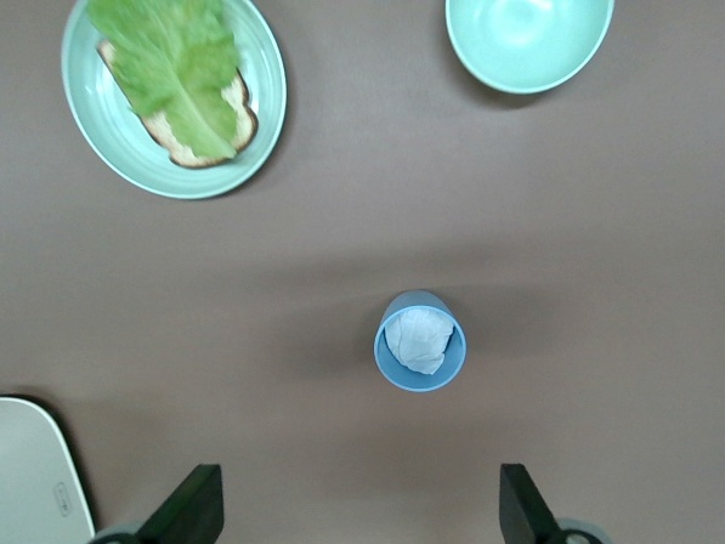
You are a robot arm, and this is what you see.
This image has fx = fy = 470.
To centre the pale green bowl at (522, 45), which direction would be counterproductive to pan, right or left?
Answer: left
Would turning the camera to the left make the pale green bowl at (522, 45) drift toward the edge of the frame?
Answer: yes
